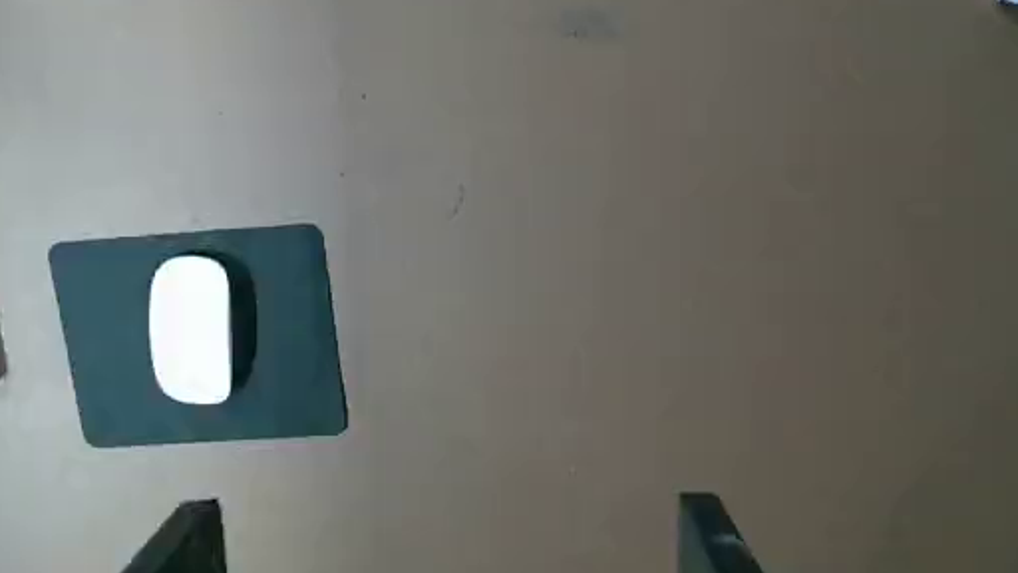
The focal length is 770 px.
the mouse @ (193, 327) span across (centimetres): 6.1
